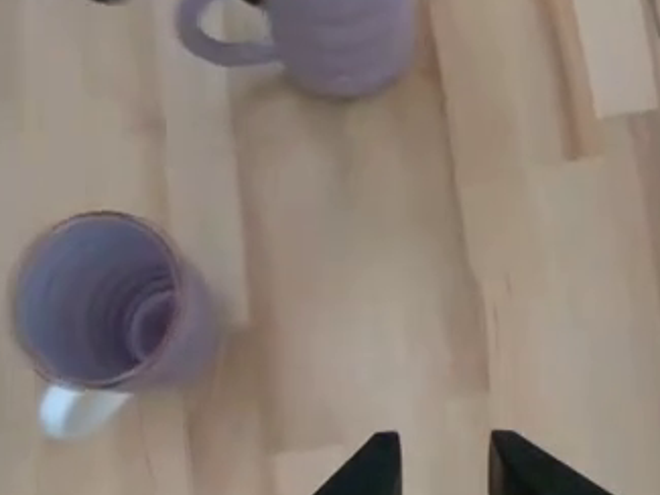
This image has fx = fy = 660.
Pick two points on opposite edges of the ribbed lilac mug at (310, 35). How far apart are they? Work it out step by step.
True size ≈ 13.8 cm
Edges: (179, 35), (415, 35)
Size in the image = 415 - 179 = 236 px
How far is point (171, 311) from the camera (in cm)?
40.1
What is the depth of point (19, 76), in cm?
44.3
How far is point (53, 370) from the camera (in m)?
0.31
